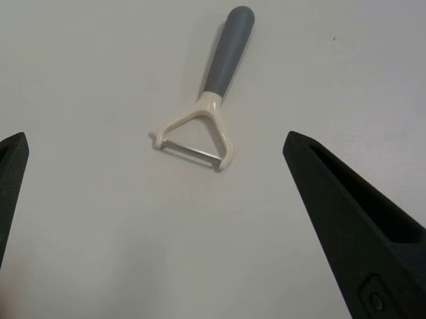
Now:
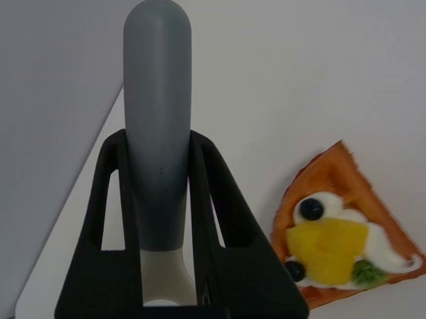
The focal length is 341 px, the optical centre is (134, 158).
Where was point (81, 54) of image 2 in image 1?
out of view
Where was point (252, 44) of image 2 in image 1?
out of view
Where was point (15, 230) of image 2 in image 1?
out of view
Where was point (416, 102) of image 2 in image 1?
[20, 210]
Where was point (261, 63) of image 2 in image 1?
out of view
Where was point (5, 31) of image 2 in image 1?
out of view
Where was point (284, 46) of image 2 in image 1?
out of view
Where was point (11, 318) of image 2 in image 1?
out of view
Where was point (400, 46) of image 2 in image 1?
hidden
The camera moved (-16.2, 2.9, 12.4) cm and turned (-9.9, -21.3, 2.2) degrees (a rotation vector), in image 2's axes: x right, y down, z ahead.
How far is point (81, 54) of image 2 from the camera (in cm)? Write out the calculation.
In image 1: out of view, so can't triangulate
Depth ≈ 28.9 cm
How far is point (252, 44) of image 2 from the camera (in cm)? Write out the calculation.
In image 1: out of view, so can't triangulate
Depth ≈ 27.4 cm
